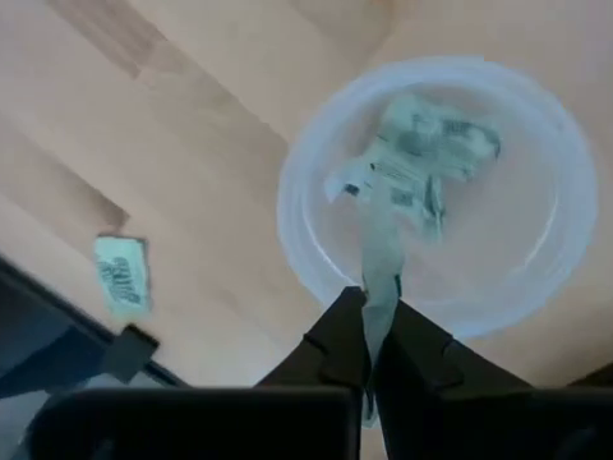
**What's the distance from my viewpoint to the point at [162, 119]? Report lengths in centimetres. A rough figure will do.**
~20 cm

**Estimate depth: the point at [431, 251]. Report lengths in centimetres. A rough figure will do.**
~20 cm

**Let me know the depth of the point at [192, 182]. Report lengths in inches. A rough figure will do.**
~8 in

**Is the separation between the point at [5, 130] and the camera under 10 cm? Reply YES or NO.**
NO

